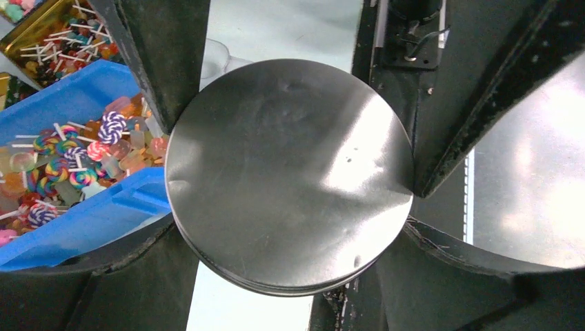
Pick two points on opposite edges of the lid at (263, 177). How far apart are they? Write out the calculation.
Physical size ≈ 7.8 cm
Edge pixels: (165, 177), (412, 177)
Size in the image = 412 - 165 = 247 px
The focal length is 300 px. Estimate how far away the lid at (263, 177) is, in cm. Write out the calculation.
Depth = focal length * physical size / size in the image = 300 * 7.8 / 247 = 9.5 cm
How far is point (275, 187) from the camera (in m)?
0.092
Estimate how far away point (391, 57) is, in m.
0.391
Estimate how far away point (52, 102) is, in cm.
31.4
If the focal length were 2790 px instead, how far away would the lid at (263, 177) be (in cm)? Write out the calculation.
Depth = focal length * physical size / size in the image = 2790 * 7.8 / 247 = 88.1 cm
